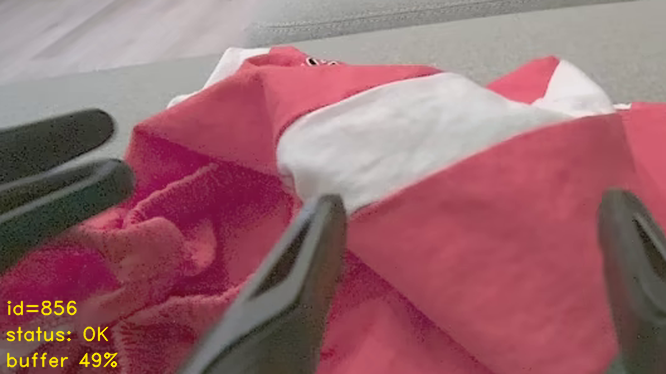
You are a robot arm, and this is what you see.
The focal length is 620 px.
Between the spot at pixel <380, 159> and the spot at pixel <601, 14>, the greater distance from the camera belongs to the spot at pixel <601, 14>.
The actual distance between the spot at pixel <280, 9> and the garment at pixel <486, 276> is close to 554mm.
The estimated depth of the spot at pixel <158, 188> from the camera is 237mm.
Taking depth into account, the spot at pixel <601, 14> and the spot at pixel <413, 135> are 287mm apart.
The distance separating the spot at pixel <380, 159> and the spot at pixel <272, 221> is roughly 66mm.
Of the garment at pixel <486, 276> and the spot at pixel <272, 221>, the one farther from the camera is the spot at pixel <272, 221>.
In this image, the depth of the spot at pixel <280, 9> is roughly 672mm.
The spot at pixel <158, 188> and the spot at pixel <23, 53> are 1961mm apart.
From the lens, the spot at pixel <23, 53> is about 1975mm away.
